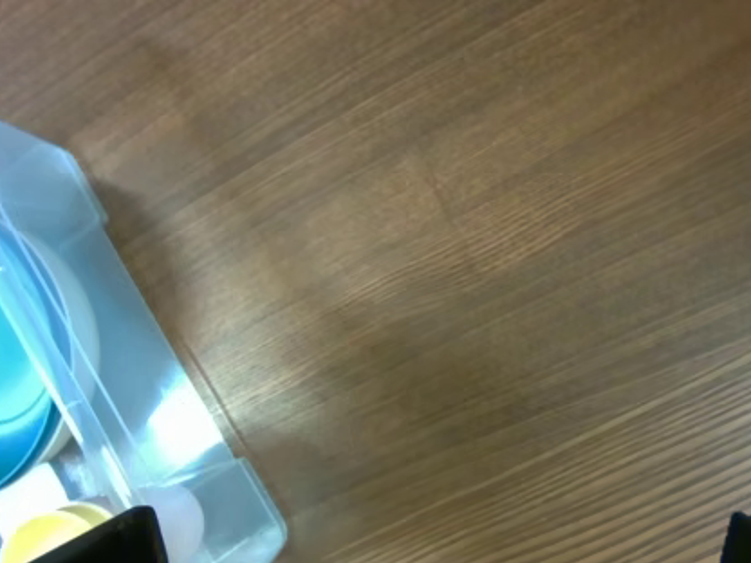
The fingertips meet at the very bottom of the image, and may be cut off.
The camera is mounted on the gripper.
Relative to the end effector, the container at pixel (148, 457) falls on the left.
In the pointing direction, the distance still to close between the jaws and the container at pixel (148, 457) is 20.4 cm.
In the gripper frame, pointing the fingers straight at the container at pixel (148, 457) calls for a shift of 18.2 cm left and 14.1 cm down.
